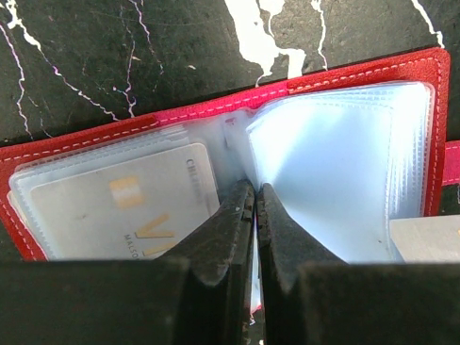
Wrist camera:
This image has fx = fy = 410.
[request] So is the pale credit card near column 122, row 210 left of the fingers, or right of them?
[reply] Left.
